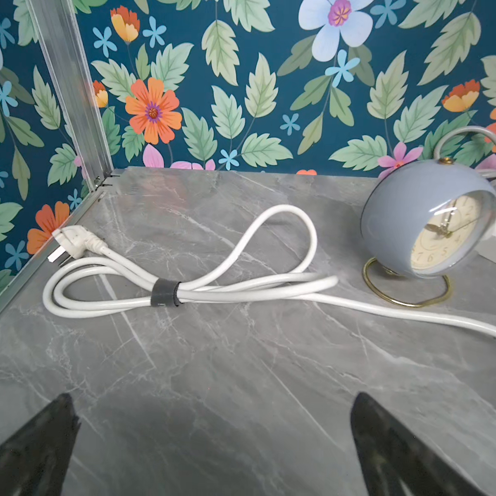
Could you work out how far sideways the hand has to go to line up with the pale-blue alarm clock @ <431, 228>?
Looks like 15.7 centimetres to the right.
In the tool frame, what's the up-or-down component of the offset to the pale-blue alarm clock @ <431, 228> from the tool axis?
Go 0.9 centimetres up.
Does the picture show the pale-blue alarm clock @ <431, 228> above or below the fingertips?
The pale-blue alarm clock @ <431, 228> appears above the fingertips in the picture.
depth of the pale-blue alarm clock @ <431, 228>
20.4 centimetres or so.
